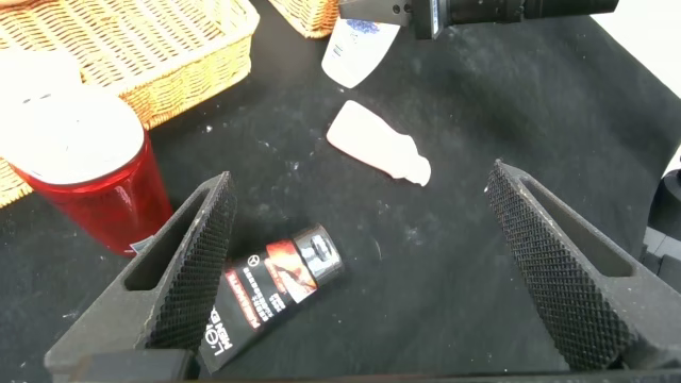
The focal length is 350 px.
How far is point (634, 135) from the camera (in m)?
0.525
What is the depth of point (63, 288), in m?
0.252
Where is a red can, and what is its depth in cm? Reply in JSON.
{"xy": [88, 168], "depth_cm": 15.0}
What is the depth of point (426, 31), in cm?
27.2
